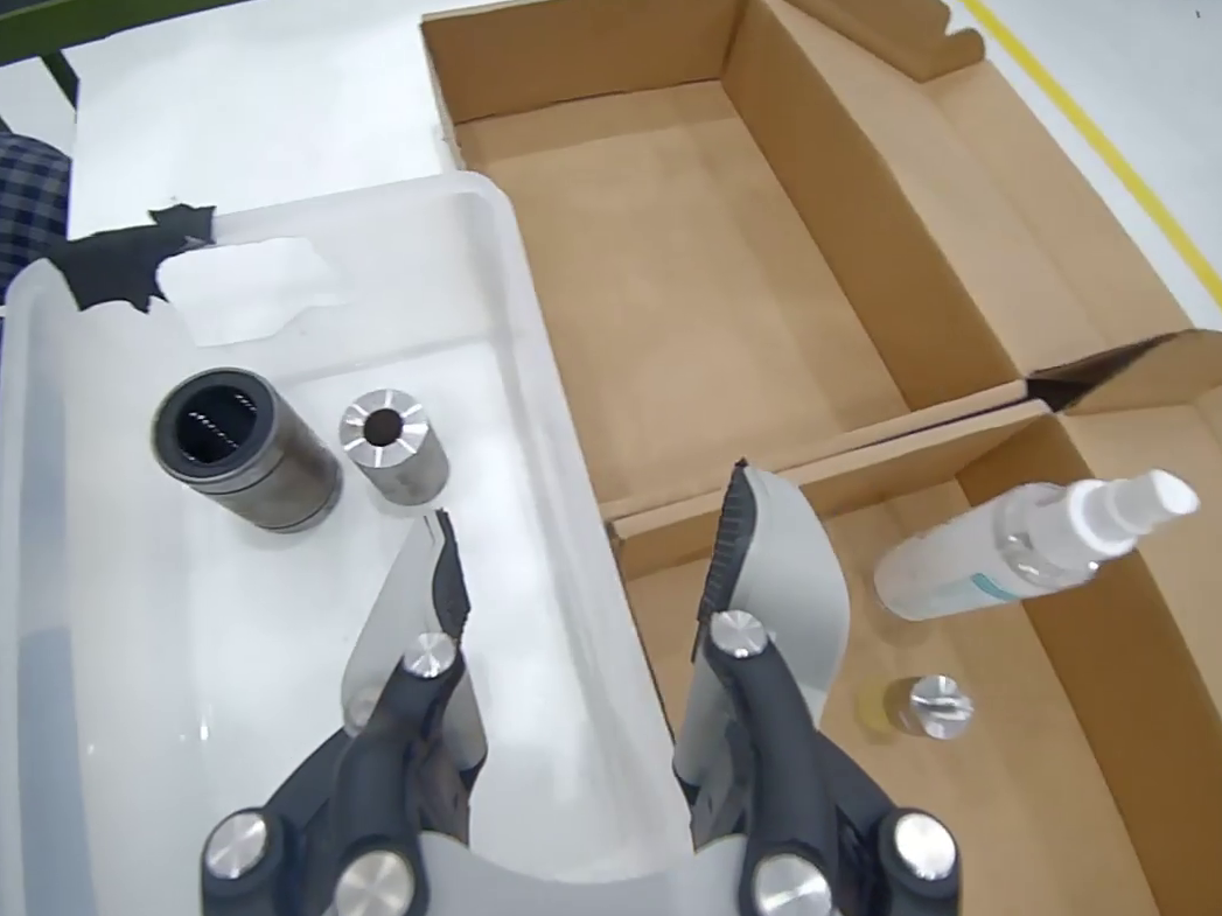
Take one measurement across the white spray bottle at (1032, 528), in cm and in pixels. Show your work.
Physical size ≈ 4.0 cm
Endpoints: (1023, 485), (1047, 593)
Apparent size = sqrt((1047 - 1023)^2 + (593 - 485)^2) = 111 px
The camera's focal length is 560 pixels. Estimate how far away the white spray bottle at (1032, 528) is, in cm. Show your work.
Distance from the camera = focal length * physical size / apparent size = 560 * 4.0 / 111 = 20.2 cm
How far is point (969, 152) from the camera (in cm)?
41.4
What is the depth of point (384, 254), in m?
0.247
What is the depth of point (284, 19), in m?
0.404
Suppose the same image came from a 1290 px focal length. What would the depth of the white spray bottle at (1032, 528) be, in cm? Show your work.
Distance from the camera = focal length * physical size / apparent size = 1290 * 4.0 / 111 = 46.5 cm
